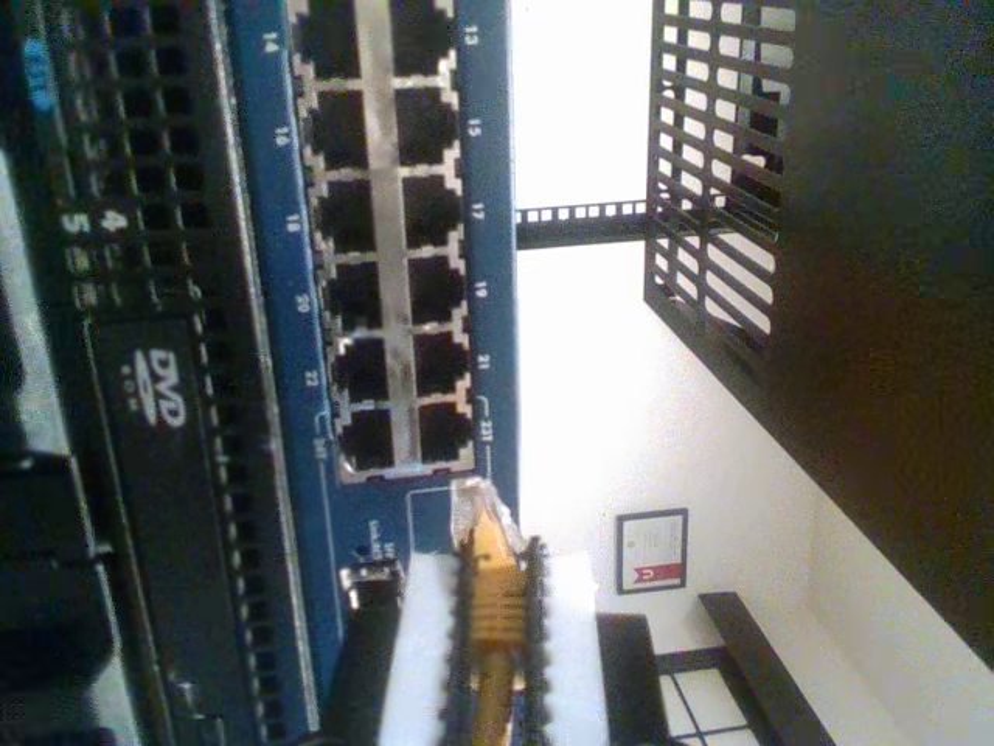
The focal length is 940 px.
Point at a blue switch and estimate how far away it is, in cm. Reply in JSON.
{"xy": [494, 233], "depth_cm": 16.3}
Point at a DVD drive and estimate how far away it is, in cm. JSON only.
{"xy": [157, 465], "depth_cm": 15.7}
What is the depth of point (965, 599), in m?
0.296
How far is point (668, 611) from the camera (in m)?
2.995
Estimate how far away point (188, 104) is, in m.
0.138
